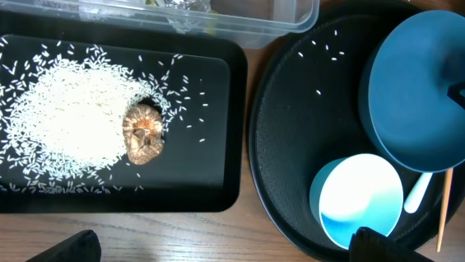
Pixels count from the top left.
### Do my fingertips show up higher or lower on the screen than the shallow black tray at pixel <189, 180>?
In the image, the fingertips appear lower than the shallow black tray at pixel <189, 180>.

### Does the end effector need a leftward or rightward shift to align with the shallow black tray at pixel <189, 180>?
Left for the shallow black tray at pixel <189, 180>.

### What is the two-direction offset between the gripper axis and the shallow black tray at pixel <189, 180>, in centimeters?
Go 4.3 centimeters left and 10.6 centimeters down.

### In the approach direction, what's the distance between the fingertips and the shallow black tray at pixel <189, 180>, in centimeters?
Around 20.4 centimeters forward.

